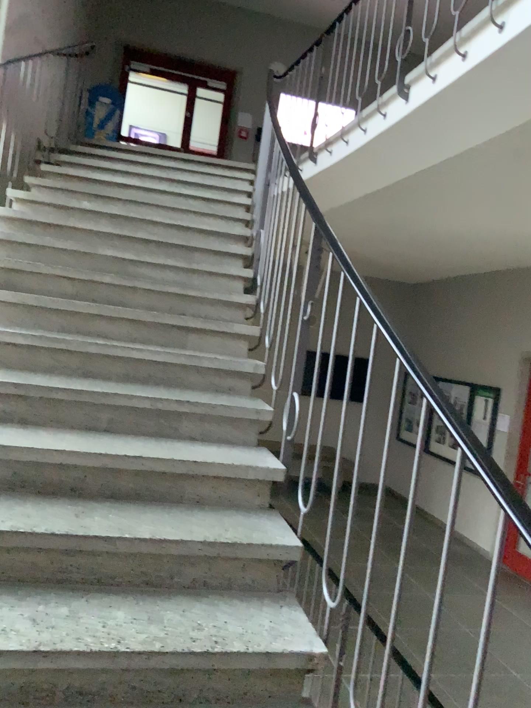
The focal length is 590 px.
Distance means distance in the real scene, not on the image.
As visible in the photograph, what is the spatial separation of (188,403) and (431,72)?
2.15 meters

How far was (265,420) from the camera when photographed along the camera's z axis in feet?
7.89

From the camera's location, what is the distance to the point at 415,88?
10.8 feet

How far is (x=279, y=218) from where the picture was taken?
321cm

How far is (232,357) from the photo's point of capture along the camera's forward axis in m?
2.81

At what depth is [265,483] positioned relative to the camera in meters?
2.10

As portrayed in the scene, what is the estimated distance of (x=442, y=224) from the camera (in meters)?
4.93

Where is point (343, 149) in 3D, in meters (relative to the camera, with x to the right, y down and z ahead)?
(0.56, -1.41, 4.23)

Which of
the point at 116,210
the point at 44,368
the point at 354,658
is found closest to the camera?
the point at 354,658

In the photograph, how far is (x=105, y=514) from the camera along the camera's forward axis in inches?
72.0

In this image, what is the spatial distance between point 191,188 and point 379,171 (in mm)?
1513

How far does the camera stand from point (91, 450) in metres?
1.98

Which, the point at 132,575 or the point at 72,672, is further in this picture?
the point at 132,575

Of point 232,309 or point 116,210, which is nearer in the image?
point 232,309

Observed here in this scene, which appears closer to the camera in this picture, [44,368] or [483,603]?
[483,603]

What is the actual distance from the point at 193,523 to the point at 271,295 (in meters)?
1.34

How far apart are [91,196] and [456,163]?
2486 millimetres

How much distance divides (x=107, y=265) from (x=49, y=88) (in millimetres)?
1964

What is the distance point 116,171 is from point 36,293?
2.11 m

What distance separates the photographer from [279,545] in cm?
180

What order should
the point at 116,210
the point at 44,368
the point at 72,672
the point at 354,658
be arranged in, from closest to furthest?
the point at 72,672 < the point at 354,658 < the point at 44,368 < the point at 116,210

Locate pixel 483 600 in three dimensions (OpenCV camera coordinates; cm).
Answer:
(40, 46, 107)

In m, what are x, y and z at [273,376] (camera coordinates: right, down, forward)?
(0.04, 0.13, 2.60)
